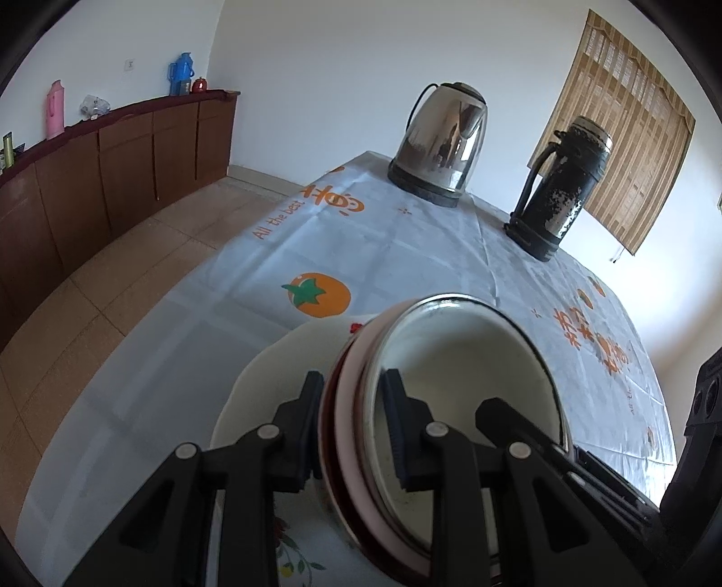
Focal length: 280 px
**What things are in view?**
A shiny kettle, a worn flask, a plate and stacked bowls are on a covered table, with a long cabinet and a window blind behind.

**Estimate depth: the spot at pixel <260, 251>. Roughly is fine. Spell it out.**
two hundred forty-seven millimetres

**Can you see whether the white flowered plate at <271, 384> or the steel kettle at <440, 145> is farther from the camera?**
the steel kettle

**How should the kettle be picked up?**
Lift it by its handle and keep it upright, in case there is hot water inside.

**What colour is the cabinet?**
Reddish brown

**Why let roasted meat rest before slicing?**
Resting helps the meat keep its juices when it is cut.

